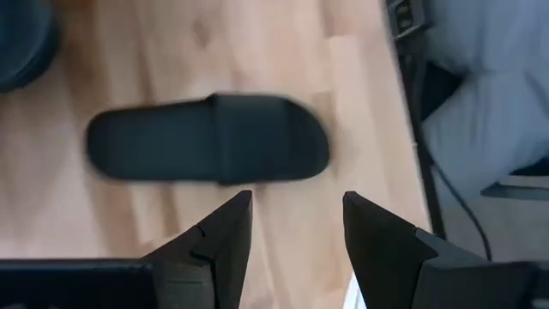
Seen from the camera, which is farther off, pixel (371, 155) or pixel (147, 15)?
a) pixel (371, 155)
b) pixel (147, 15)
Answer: a
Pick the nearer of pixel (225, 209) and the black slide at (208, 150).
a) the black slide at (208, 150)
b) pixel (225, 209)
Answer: b
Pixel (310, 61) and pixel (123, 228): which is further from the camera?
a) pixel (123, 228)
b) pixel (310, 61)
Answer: b
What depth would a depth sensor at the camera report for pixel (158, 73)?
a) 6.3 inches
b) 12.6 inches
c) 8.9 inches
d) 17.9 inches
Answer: b
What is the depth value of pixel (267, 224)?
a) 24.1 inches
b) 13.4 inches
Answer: b
